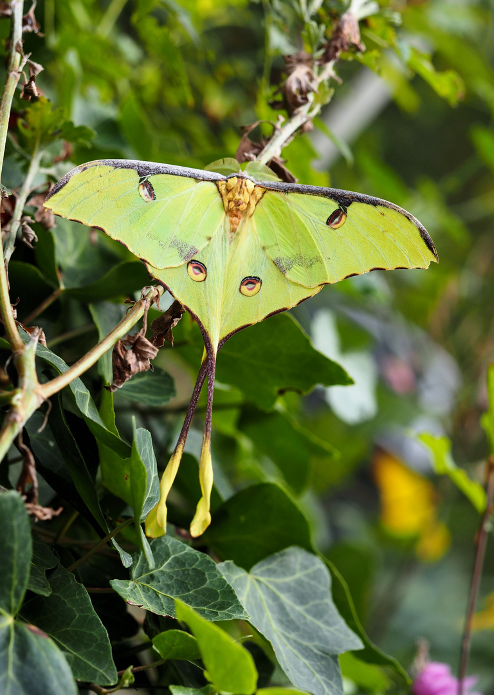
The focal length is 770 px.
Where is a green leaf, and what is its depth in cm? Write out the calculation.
Pixel: (144, 485)
Endpoints: (134, 418), (150, 568)
Span in the image = √((150 − 134)² + (568 − 418)²) = 151 px
Physical span ≈ 4.0 cm
Depth = focal length × physical span ÷ span in the image = 770 × 4.0 ÷ 151 = 20.4 cm
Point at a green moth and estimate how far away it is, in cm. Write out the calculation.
Pixel: (236, 251)
Endpoints: (44, 203), (436, 253)
Span in the image = √((436 − 44)² + (253 − 203)²) = 395 px
Physical span ≈ 11.3 cm
Depth = focal length × physical span ÷ span in the image = 770 × 11.3 ÷ 395 = 22.0 cm
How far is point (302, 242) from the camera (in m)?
0.225
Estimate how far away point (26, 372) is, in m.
0.187
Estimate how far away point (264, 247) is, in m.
0.226
